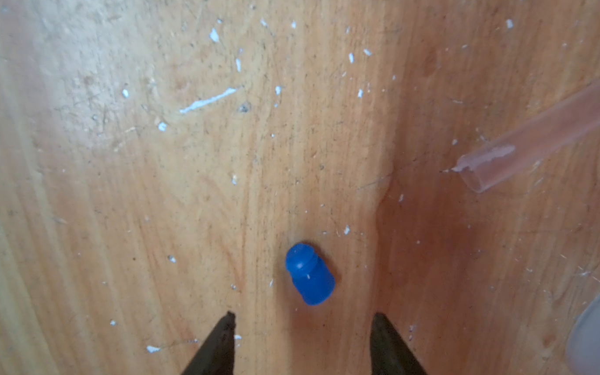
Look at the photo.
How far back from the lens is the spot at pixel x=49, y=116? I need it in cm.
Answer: The depth is 10.0 centimetres.
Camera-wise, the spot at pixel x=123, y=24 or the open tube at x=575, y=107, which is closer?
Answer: The spot at pixel x=123, y=24 is closer to the camera.
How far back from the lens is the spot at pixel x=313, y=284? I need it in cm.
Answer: Estimated at 12.5 centimetres.
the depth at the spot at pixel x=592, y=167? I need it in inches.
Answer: The camera is 5.5 inches from the spot at pixel x=592, y=167.
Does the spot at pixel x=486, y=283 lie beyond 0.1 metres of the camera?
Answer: Yes
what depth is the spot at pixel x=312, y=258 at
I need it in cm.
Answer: It's 12.7 centimetres away.
